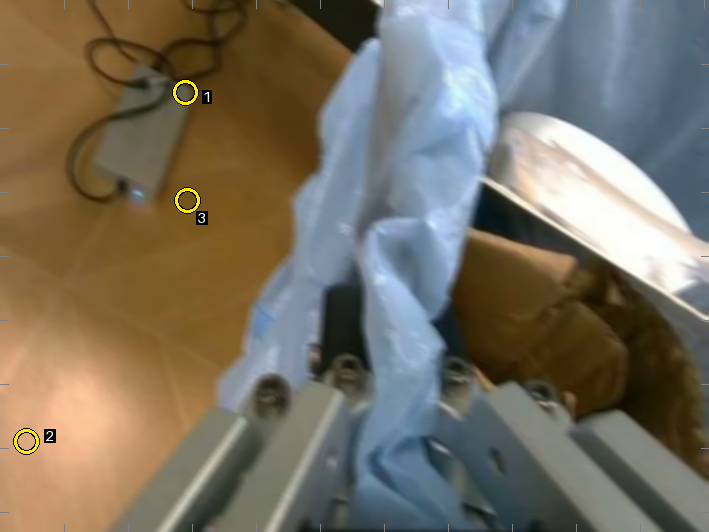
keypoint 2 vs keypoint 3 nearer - Keypoint 2.
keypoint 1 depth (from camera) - 101.6 cm.
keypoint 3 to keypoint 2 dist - 48.8 cm.
